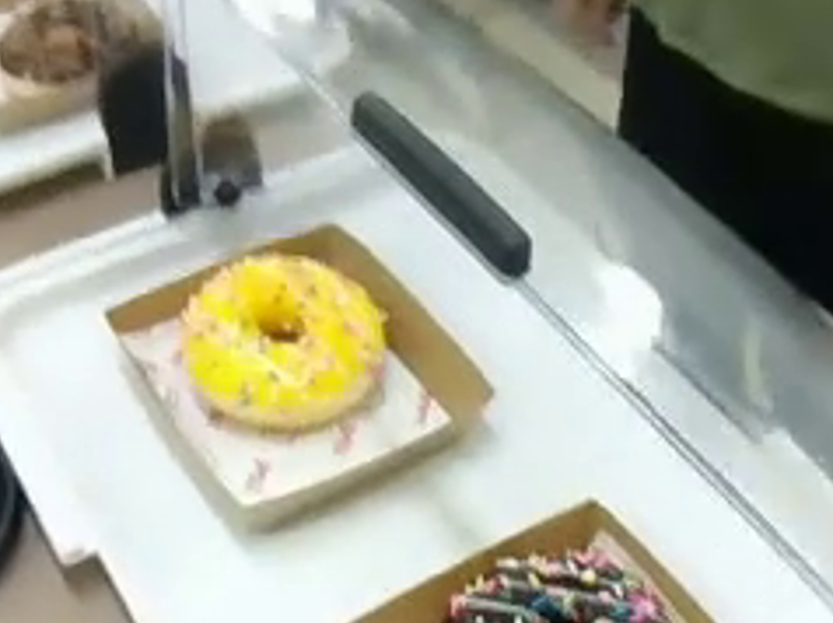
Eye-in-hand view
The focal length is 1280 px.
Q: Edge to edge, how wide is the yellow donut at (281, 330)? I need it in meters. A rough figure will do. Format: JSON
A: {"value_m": 0.09}
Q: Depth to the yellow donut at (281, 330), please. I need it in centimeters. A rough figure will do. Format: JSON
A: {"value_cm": 57}
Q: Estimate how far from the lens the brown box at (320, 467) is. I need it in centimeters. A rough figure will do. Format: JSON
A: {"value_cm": 54}
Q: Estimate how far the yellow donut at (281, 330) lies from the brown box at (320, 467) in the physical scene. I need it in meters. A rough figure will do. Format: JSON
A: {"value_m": 0.07}
